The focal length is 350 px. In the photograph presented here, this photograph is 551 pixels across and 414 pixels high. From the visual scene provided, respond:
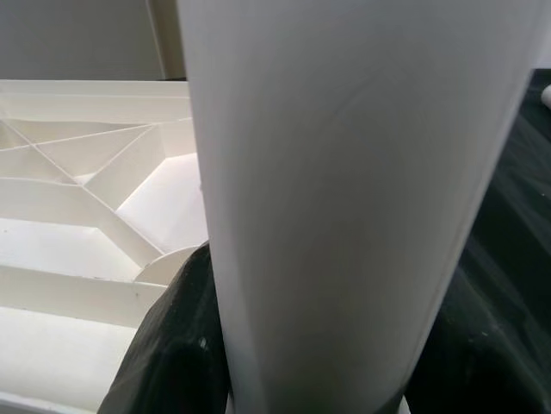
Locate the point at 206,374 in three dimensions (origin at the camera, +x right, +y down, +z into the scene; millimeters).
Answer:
(-11, 28, 57)

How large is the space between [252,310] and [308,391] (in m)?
0.018

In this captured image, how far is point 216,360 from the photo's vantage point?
0.191 feet

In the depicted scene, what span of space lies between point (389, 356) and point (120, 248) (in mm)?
170

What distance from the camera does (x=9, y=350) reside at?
0.467 feet

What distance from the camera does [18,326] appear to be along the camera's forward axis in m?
0.151

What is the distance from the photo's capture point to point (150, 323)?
61 mm

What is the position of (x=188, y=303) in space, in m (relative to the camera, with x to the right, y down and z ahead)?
(-0.015, 0.018, 0.061)

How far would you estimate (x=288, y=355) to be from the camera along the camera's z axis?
56mm

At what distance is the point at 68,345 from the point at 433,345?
0.476ft

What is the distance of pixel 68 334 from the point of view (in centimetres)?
14.7

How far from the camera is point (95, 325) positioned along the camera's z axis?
0.491 ft

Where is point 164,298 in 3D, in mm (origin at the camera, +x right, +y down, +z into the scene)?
(-21, 18, 65)

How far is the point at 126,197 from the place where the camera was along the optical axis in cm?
22.2

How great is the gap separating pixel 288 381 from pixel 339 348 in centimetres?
1.2

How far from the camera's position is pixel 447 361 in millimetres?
56

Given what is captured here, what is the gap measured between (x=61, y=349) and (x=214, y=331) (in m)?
0.120
